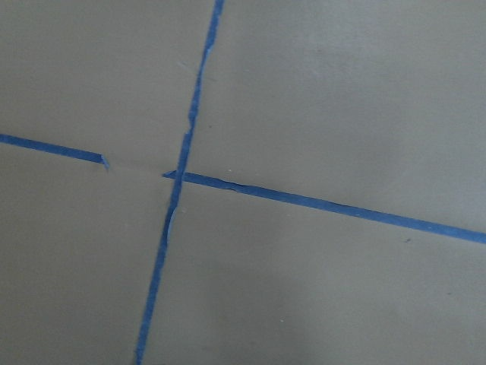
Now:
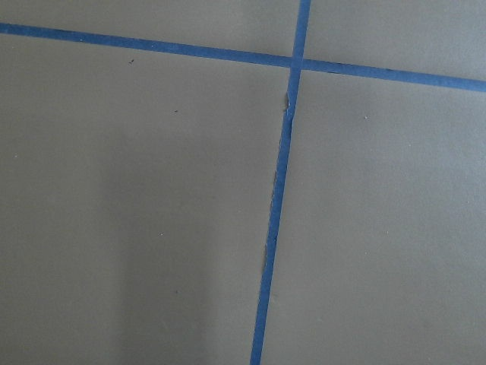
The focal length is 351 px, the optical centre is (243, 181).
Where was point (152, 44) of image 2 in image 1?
[428, 225]
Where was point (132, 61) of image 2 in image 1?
[407, 239]
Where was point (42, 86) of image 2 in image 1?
[314, 254]
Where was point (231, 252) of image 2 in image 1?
out of view
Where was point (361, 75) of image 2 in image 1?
out of view
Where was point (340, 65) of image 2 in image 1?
out of view
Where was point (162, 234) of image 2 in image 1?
out of view
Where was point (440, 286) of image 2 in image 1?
out of view
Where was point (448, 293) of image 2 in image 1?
out of view
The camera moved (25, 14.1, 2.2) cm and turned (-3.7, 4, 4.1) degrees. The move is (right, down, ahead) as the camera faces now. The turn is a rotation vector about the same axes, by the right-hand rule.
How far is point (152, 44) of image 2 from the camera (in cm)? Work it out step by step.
In image 1: (428, 225)
Lens distortion: small
Without the rotation = (428, 225) rotated by (3.7, -4, -4.1) degrees = (399, 189)
Shift in x = 399 - 152 = 247 px
Pixels from centre = 399 - 243 = 156 px
Depth = (focal length * move right - pixels from centre * move ahead) / shift = (351 * 25 - 156 * 2.2) / 247 = (8775 - 343.2) / 247 = 8431.8 / 247 = 34.1 cm
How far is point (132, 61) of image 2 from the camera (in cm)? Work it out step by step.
In image 1: (407, 239)
Lens distortion: small
Without the rotation = (407, 239) rotated by (3.7, -4, -4.1) degrees = (380, 204)
Shift in x = 380 - 132 = 248 px
Pixels from centre = 380 - 243 = 137 px
Depth = (focal length * move right - pixels from centre * move ahead) / shift = (351 * 25 - 137 * 2.2) / 248 = (8775 - 301.4) / 248 = 8473.6 / 248 = 34.2 cm
